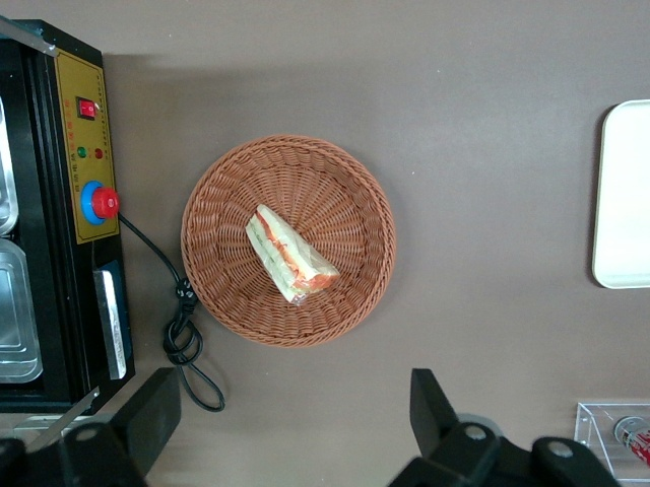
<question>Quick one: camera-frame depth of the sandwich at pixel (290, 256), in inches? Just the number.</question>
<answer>19.2</answer>
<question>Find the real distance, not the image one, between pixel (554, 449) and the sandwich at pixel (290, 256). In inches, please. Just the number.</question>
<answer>16.0</answer>
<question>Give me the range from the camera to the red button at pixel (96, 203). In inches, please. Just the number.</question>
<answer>19.8</answer>
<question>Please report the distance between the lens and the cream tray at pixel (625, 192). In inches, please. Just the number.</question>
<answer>21.9</answer>
